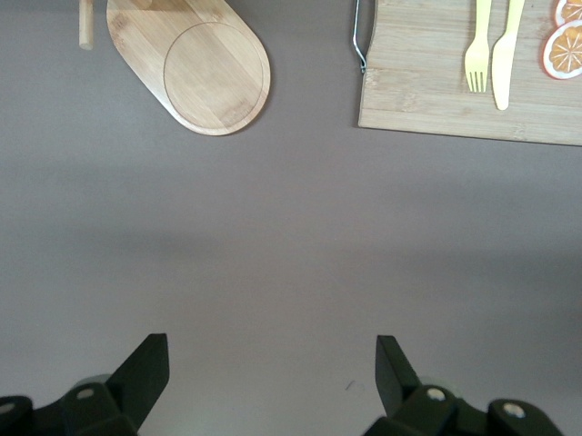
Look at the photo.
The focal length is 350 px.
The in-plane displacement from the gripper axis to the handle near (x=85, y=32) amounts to 16 cm left and 21 cm up.
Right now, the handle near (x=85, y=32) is 30 cm from the gripper tips.
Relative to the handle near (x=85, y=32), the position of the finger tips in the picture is lower.
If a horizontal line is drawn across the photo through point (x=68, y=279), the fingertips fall below it.
